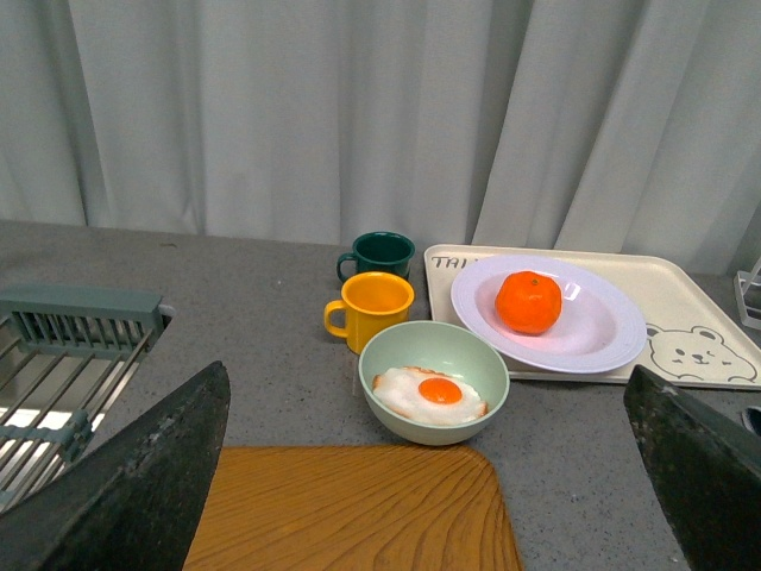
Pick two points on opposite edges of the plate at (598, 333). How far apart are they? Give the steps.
Real size ≈ 22.1 cm
Edge pixels: (453, 281), (643, 345)
Apparent size = √((643 - 453)² + (345 - 281)²) = 200 px
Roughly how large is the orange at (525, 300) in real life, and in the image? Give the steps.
Real size ≈ 7.1 cm
Edge pixels: (500, 288), (558, 316)
Apparent size = √((558 - 500)² + (316 - 288)²) = 64 px
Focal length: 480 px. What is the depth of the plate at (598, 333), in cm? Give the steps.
Depth = focal length × real size / apparent size = 480 × 22.1 / 200 = 53.0 cm
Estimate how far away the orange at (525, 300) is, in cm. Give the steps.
Depth = focal length × real size / apparent size = 480 × 7.1 / 64 = 53.2 cm
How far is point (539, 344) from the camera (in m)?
0.548
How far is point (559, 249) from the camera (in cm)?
70.6
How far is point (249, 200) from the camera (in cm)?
69.2
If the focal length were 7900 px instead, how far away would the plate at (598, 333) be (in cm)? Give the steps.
Depth = focal length × real size / apparent size = 7900 × 22.1 / 200 = 873.0 cm
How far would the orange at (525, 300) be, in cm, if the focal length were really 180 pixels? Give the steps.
Depth = focal length × real size / apparent size = 180 × 7.1 / 64 = 20.0 cm
